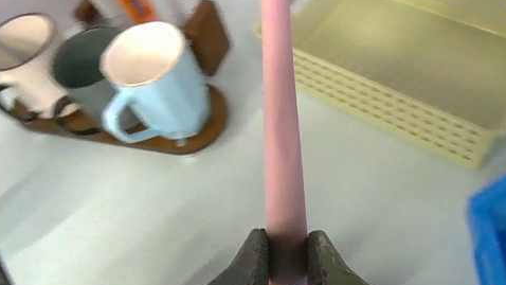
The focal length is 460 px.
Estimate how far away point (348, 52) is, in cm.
57.2
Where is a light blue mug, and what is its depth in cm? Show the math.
Location: (147, 63)
Endpoints: (151, 22), (157, 136)
Size in the image = sqrt((157 - 151)^2 + (136 - 22)^2) = 114 px
Real size ≈ 11.5 cm
Distance = focal length * real size / size in the image = 460 * 11.5 / 114 = 46.4 cm
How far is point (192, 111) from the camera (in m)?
0.48
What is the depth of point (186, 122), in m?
0.49
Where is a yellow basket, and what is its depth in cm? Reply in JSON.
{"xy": [428, 28], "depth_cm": 56.9}
